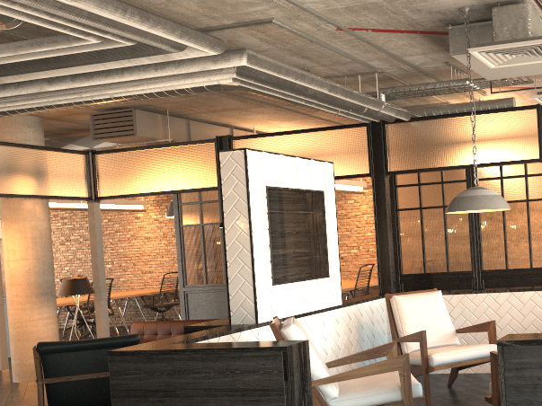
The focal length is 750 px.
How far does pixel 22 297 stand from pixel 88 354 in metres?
3.98

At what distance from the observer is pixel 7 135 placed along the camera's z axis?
1007cm

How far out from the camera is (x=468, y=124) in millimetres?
8007

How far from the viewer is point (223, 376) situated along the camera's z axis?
446cm

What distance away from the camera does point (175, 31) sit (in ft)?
16.7

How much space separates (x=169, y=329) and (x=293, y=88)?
3.64m

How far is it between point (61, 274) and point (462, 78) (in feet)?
38.0

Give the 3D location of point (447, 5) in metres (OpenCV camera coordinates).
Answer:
(1.28, -1.48, 5.58)

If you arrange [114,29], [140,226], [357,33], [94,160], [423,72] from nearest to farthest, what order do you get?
[114,29] → [357,33] → [423,72] → [94,160] → [140,226]

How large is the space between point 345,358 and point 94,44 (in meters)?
2.62

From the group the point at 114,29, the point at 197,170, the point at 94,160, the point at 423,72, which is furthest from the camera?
the point at 94,160

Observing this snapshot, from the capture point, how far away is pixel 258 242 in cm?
585

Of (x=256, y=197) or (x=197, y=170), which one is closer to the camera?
(x=256, y=197)

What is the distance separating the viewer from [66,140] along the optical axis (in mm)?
11430

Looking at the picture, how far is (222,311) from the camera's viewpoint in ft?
35.7

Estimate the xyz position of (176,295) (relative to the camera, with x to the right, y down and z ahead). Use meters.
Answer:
(-1.66, 1.76, 15.25)

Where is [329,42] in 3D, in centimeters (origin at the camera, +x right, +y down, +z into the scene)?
(50, -137, 668)

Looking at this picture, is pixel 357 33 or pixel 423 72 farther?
pixel 423 72

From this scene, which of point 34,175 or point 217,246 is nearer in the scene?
point 34,175

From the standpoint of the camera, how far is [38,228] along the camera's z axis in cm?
1006

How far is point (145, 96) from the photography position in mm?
7263

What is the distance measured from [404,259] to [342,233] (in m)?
4.63

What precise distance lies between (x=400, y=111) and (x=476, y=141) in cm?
88
